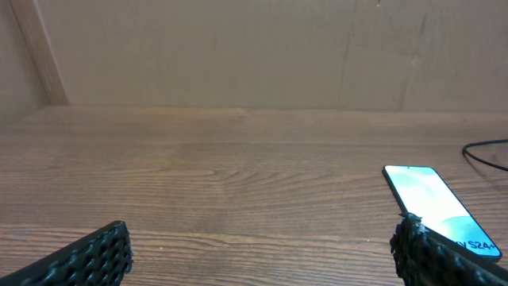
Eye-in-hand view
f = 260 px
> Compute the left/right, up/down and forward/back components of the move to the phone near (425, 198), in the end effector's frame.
Right: 22.6 centimetres; down: 14.1 centimetres; forward: 20.2 centimetres
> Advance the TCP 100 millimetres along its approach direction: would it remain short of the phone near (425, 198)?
Yes
